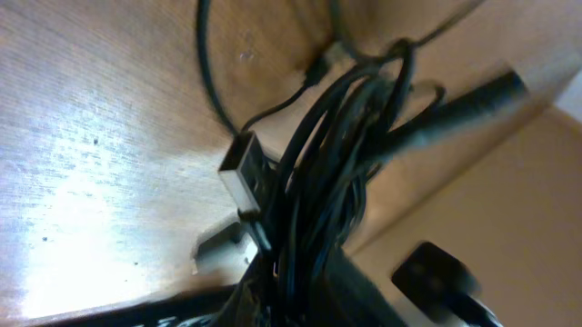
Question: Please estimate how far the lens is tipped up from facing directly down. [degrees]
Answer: about 62°

